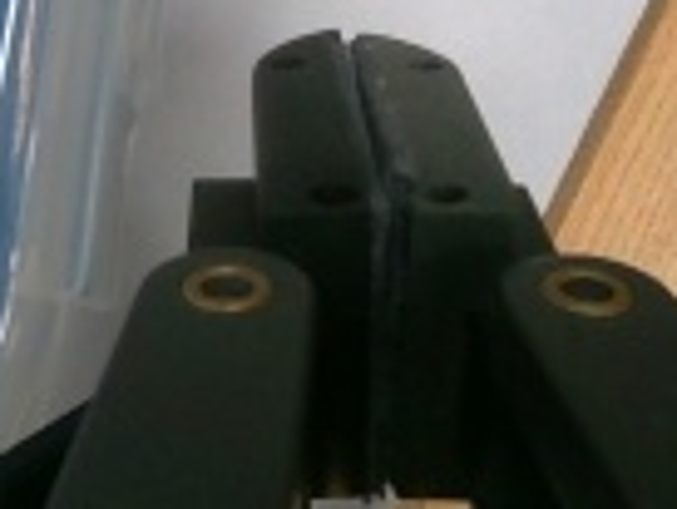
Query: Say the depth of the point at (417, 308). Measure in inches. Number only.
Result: 3.4
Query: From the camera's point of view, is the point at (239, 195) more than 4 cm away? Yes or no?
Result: Yes.
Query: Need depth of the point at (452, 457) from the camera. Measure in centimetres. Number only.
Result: 8.9
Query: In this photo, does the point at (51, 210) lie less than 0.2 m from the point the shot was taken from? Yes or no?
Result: Yes.
